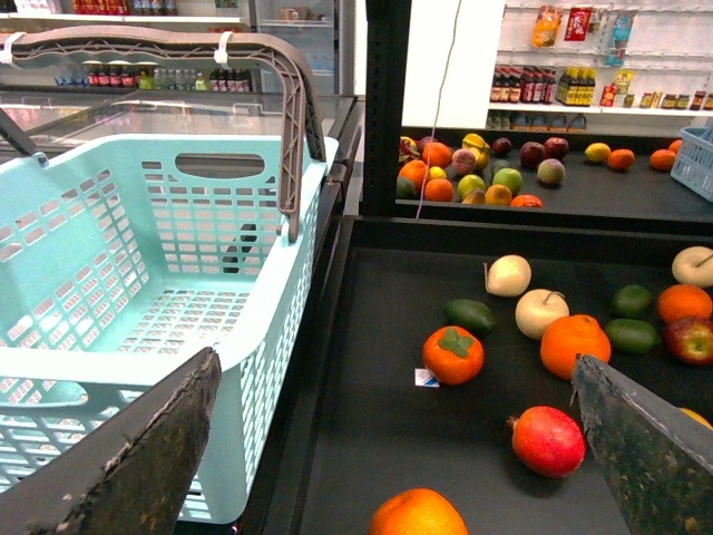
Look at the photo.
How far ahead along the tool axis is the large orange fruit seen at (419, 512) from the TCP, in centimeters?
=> Looks like 16.7 cm.
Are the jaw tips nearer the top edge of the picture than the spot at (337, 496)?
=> Yes.
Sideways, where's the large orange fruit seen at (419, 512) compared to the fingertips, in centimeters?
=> Around 5.0 cm right.
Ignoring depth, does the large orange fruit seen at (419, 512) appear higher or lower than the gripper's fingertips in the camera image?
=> In the camera image, the large orange fruit seen at (419, 512) appears lower than the gripper's fingertips.
